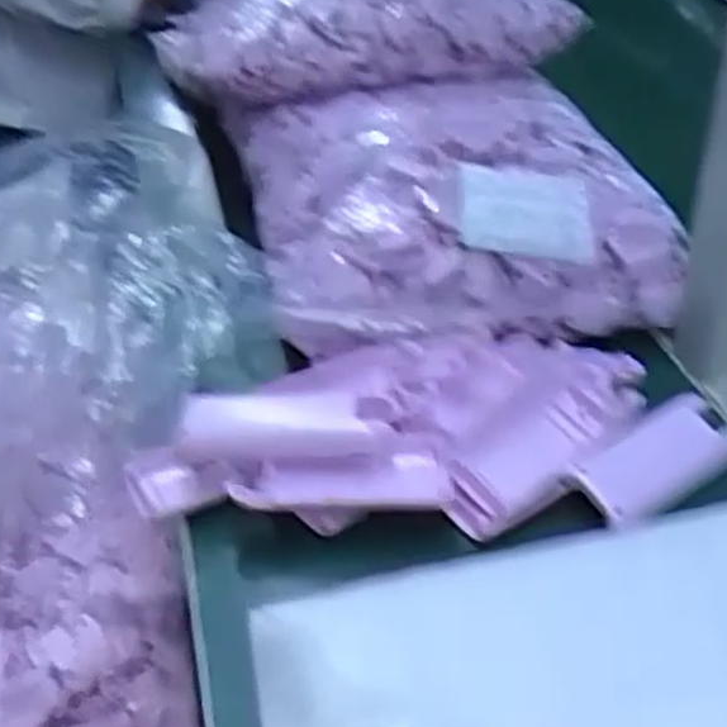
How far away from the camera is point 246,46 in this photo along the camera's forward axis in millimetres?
659

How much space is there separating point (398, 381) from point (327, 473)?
6.5 centimetres

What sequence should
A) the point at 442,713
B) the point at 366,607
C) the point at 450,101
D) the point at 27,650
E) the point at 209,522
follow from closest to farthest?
the point at 442,713 < the point at 366,607 < the point at 209,522 < the point at 27,650 < the point at 450,101

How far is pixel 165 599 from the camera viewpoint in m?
0.53

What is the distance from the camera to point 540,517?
464 millimetres

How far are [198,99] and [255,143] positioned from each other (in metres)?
0.17

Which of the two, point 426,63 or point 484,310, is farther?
point 426,63

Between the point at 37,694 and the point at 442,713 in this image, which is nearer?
the point at 442,713

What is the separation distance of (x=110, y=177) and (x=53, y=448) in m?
0.21

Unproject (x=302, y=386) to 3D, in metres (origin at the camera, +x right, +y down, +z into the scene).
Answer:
(-0.032, 0.012, 0.511)

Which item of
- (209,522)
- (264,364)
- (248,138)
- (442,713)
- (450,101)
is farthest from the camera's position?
(248,138)

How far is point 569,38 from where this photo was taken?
69.8 centimetres

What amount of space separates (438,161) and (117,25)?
58.5cm

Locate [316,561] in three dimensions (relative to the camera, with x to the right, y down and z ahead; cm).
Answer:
(-2.3, 9.6, 46.8)

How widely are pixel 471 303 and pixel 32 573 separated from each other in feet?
1.00

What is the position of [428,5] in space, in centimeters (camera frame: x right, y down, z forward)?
(4.6, -25.2, 66.8)

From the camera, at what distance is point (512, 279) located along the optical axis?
543 millimetres

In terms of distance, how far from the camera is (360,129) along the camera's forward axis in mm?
630

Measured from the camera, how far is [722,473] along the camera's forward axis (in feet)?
1.59

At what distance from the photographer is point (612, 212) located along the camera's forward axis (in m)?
0.55

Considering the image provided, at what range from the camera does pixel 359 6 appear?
0.66 m

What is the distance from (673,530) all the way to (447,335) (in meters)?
0.16

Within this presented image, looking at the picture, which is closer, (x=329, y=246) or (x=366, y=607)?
(x=366, y=607)
